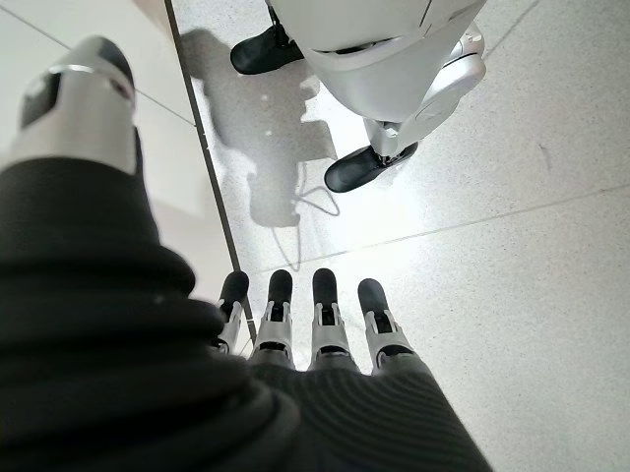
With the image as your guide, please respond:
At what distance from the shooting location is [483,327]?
23.38 inches

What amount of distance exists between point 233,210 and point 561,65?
2.204 ft

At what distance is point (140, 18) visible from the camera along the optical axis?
1.476 ft

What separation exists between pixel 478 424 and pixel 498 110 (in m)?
0.585

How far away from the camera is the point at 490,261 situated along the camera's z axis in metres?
0.594

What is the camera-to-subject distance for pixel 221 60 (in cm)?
62.4

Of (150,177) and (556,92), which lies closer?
(150,177)

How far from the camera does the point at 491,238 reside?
0.594 meters

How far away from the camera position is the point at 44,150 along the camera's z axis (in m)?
0.063

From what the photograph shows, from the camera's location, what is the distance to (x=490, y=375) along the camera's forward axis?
1.940 feet

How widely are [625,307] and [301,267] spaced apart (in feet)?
1.941

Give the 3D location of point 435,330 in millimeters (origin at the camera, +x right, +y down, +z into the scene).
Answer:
(270, 211, 598)

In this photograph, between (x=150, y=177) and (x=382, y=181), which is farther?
(x=382, y=181)

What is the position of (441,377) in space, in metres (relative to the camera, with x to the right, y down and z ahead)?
(0.278, 0.296, 0.596)

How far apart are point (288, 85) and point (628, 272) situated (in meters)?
0.717

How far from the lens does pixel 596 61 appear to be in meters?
0.580

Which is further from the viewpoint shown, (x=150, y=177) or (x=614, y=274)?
(x=614, y=274)

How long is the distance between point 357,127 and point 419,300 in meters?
0.357

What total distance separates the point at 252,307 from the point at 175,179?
0.308m

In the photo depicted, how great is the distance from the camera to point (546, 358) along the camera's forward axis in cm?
58.6

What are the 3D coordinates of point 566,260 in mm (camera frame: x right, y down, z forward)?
(502, 73, 584)
